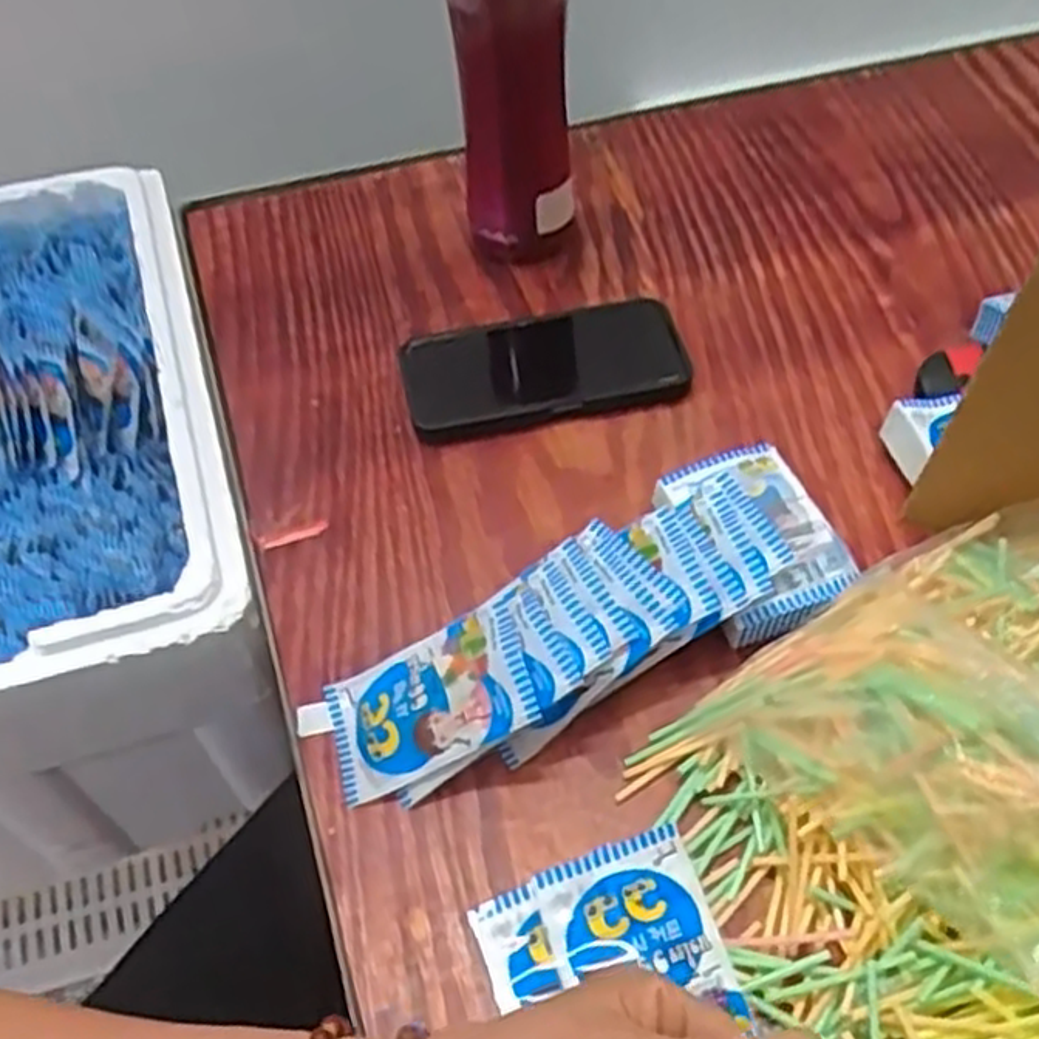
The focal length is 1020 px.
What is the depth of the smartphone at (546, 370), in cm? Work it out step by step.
Edge pixels: (404, 394), (684, 345)
True size parallel to the image plane: about 17.4 cm
Size in the image = sqrt((684 - 404)^2 + (394 - 345)^2) = 284 px
Distance = focal length * true size / size in the image = 1020 * 17.4 / 284 = 62.5 cm
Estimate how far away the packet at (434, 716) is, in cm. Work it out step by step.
Edge pixels: (336, 756), (525, 655)
True size parallel to the image plane: about 10.1 cm
Size in the image = sqrt((525 - 336)^2 + (756 - 655)^2) = 214 px
Distance = focal length * true size / size in the image = 1020 * 10.1 / 214 = 48.1 cm
